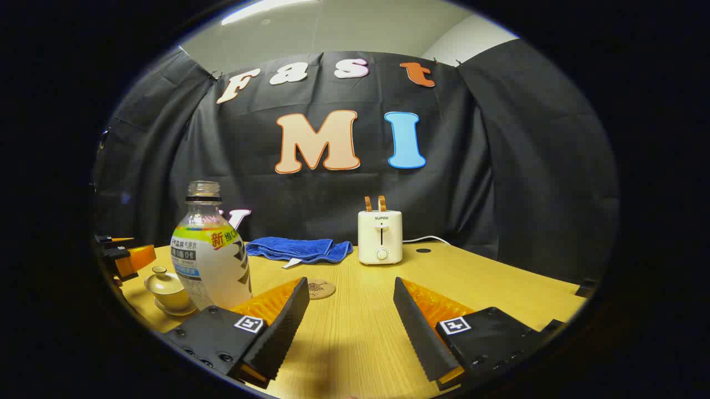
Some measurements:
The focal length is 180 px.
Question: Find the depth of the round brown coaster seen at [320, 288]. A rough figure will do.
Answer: Estimated at 13 inches.

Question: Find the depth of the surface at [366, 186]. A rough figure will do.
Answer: Estimated at 29 inches.

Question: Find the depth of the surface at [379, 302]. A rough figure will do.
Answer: Estimated at 11 inches.

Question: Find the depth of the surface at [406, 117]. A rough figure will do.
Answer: Estimated at 28 inches.

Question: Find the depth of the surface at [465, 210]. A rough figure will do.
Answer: Estimated at 28 inches.

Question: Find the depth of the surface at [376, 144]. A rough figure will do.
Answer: Estimated at 29 inches.

